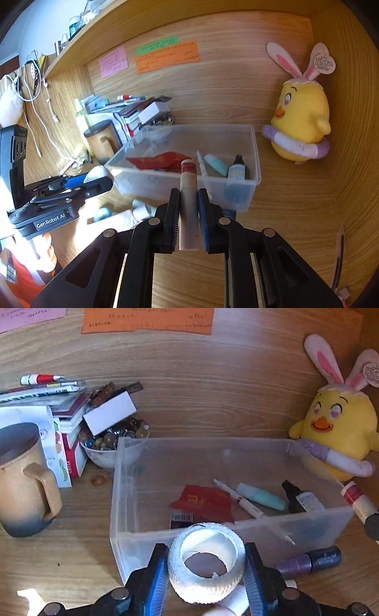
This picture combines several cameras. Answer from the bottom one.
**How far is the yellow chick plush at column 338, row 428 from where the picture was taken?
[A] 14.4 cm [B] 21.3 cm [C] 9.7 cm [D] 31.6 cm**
[D] 31.6 cm

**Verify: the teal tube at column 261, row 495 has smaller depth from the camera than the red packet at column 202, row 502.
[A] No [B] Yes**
[A] No

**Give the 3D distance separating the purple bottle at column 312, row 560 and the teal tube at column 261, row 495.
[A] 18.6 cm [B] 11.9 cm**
[B] 11.9 cm

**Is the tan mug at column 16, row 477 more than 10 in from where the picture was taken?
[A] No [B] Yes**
[A] No

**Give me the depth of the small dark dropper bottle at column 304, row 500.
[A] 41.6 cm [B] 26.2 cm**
[B] 26.2 cm

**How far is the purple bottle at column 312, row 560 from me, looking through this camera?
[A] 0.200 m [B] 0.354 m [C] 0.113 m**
[A] 0.200 m

